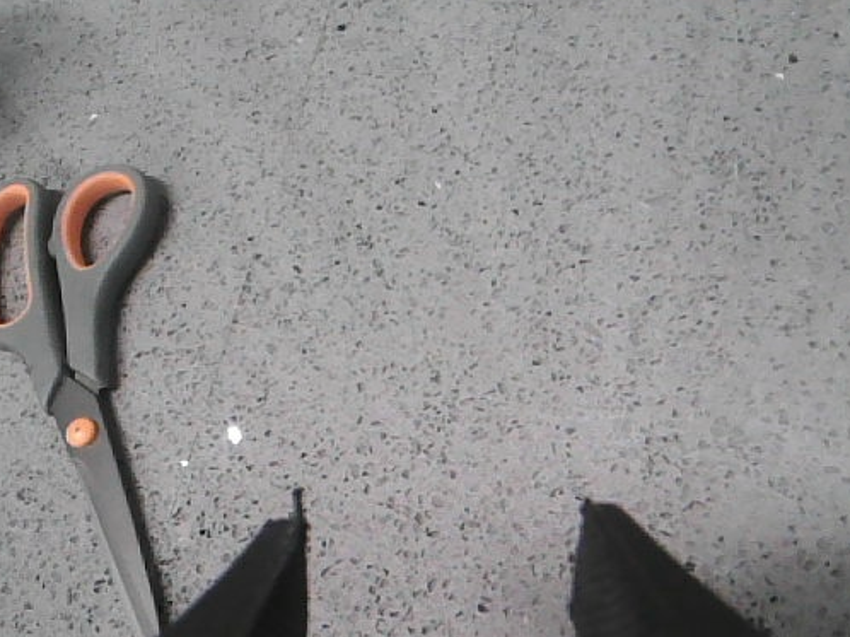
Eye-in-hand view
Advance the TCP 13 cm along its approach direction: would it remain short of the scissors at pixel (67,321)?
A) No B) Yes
B
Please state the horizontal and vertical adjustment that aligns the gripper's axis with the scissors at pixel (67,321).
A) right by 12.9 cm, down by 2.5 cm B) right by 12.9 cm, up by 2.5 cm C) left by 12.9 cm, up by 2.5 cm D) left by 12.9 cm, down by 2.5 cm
D
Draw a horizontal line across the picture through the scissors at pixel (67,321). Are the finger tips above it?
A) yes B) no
B
